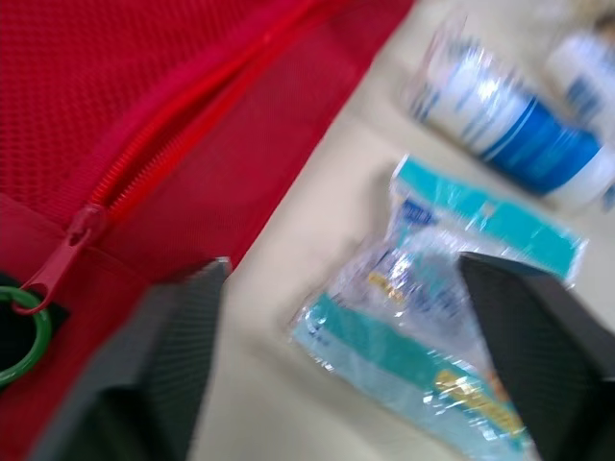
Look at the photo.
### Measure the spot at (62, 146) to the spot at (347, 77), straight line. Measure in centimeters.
Looks like 11.9cm.

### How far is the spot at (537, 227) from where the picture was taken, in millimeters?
I'd estimate 147mm.

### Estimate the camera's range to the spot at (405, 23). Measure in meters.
Somewhere near 0.211m.

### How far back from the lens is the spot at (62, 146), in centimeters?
Looks like 10.4cm.

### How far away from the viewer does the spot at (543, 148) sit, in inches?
Approximately 6.1in.

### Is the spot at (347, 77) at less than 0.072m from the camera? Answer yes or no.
no

